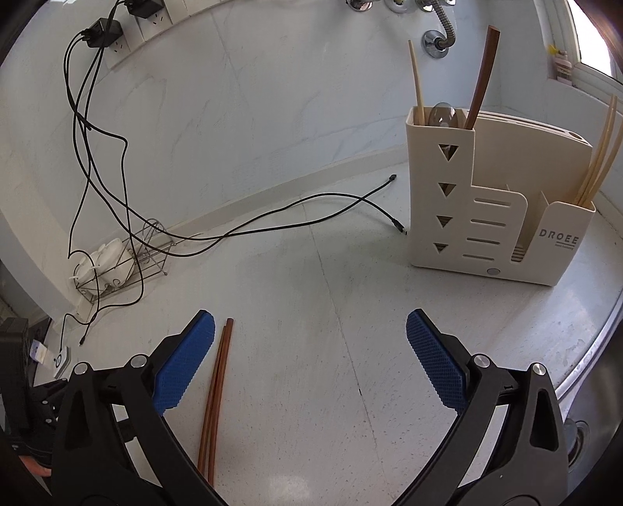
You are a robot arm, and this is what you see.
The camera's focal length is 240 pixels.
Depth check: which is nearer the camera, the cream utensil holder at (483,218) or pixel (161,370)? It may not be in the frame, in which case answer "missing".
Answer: Pixel (161,370).
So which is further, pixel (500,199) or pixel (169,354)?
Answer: Pixel (500,199).
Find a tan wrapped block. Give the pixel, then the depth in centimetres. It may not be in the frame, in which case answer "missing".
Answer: missing
